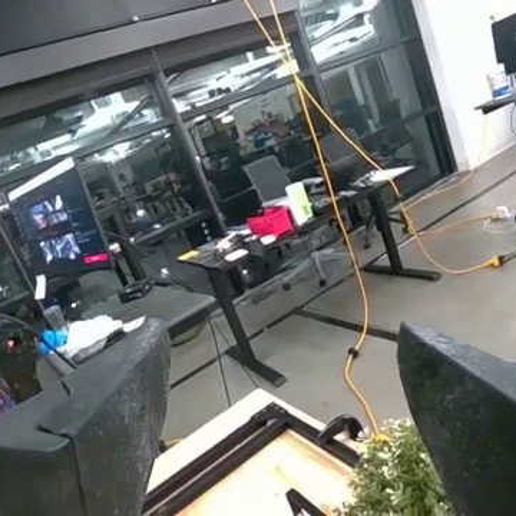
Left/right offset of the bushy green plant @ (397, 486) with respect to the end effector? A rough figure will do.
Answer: My estimate is 5 in to the right.
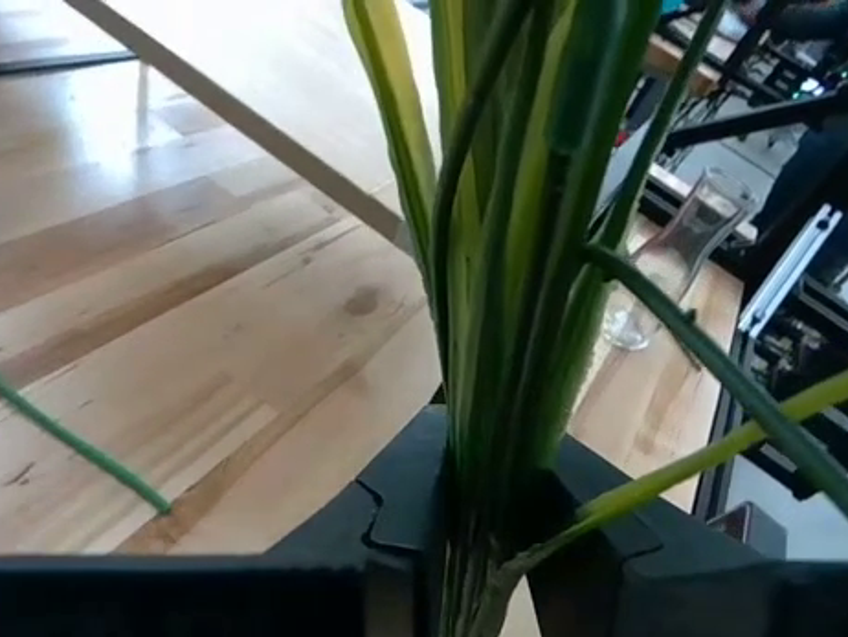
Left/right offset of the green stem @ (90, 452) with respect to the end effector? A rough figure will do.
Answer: My estimate is 6 in to the left.
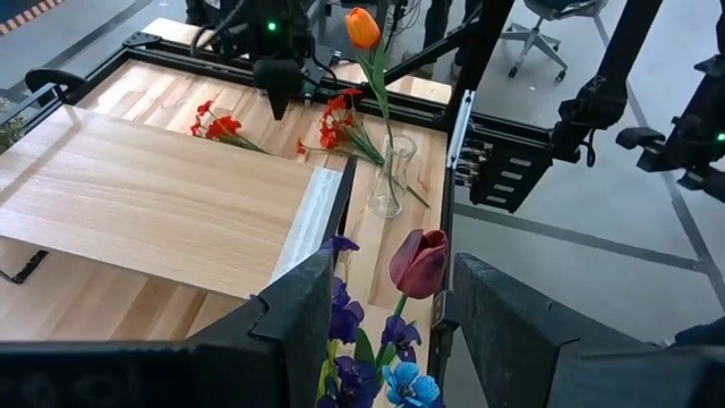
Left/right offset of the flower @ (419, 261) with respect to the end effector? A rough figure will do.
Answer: My estimate is 1 in to the right.
